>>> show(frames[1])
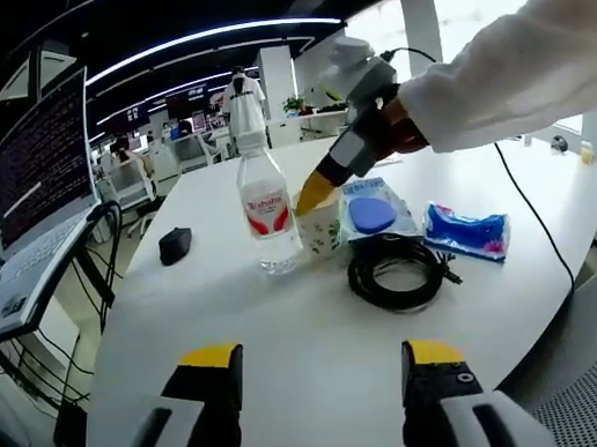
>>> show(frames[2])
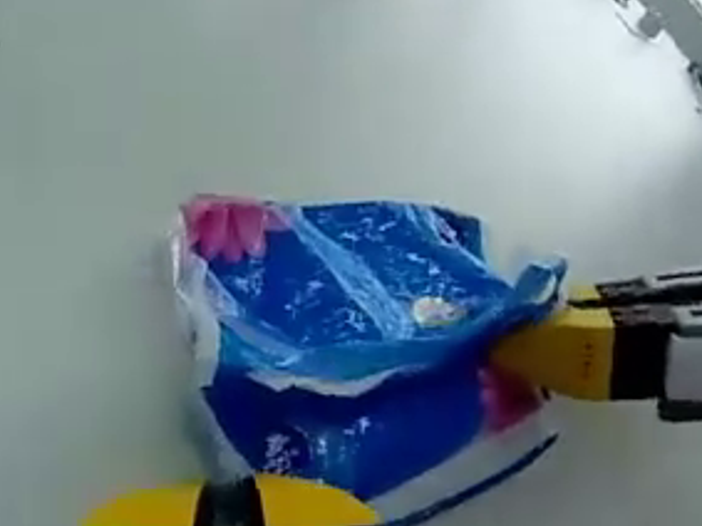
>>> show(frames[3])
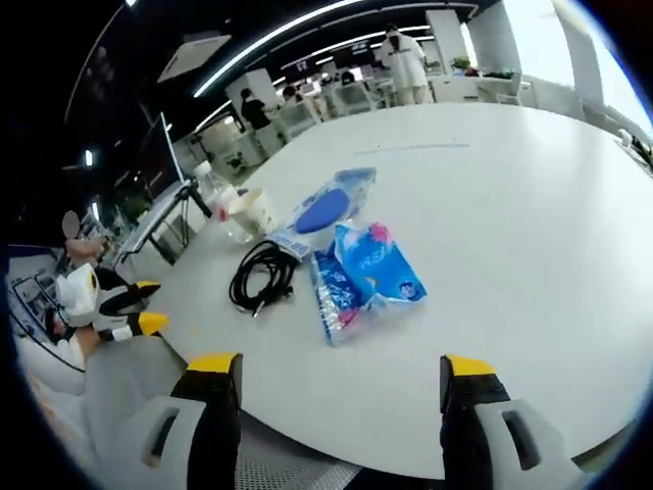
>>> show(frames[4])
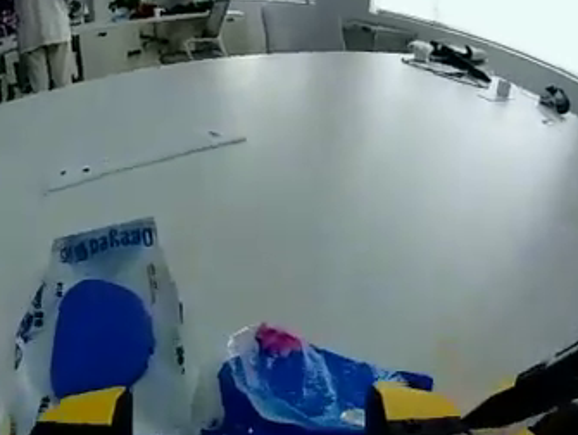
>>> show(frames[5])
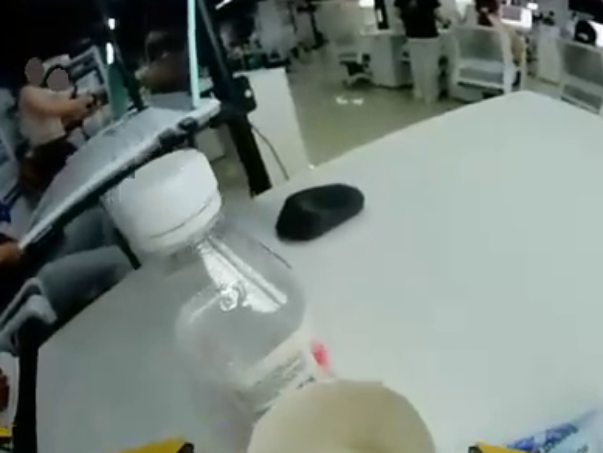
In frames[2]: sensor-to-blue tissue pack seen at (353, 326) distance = 14.8 centimetres
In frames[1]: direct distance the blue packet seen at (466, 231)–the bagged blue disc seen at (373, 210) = 16.0 centimetres
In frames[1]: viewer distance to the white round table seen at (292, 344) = 21.4 centimetres
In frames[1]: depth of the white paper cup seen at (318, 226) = 28.9 centimetres
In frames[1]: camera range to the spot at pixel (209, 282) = 32.0 centimetres
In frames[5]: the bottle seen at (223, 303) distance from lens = 10.0 centimetres
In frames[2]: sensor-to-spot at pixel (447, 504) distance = 15.8 centimetres
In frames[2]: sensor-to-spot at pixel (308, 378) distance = 12.1 centimetres
